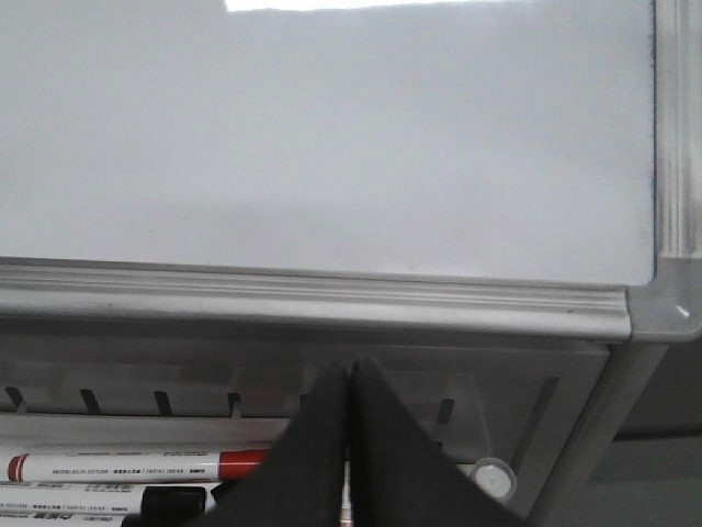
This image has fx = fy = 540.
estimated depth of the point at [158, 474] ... 11.5 in.
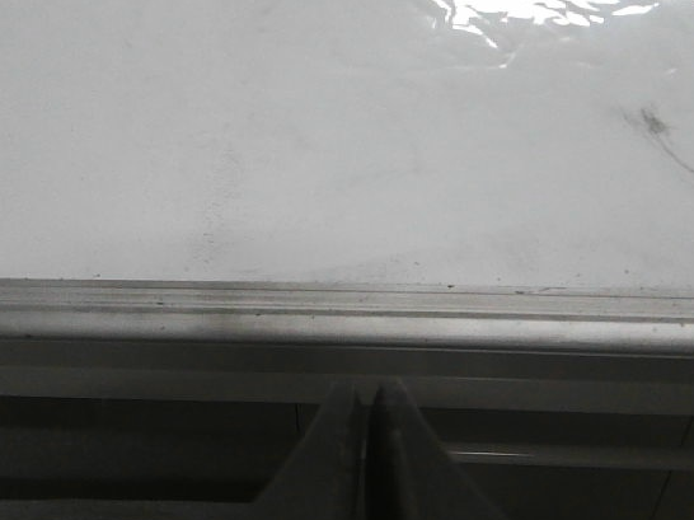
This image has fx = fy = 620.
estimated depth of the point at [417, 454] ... 3.4 in.
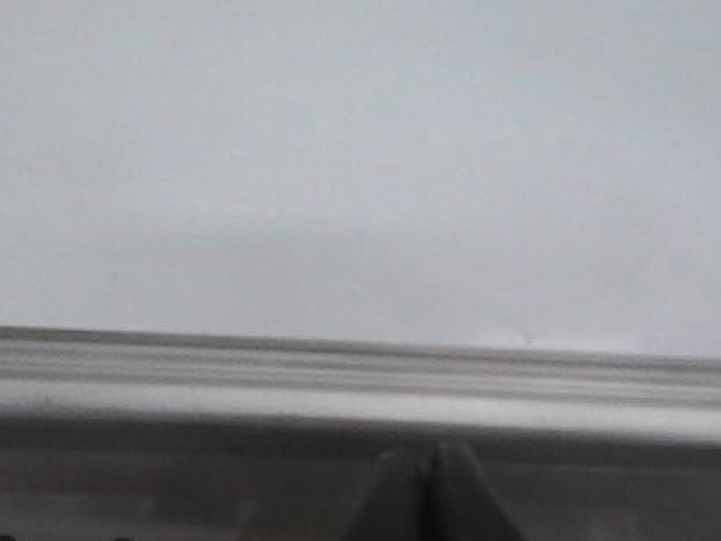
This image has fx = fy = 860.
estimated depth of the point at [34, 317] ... 7.9 in.
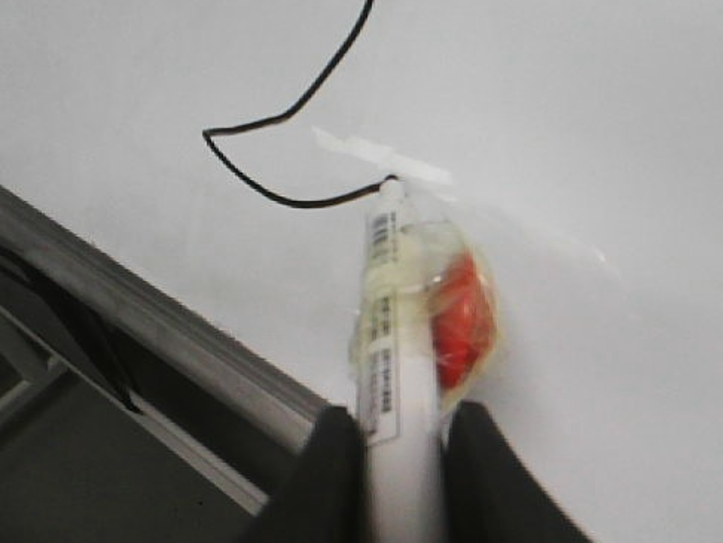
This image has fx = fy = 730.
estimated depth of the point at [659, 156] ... 6.5 in.
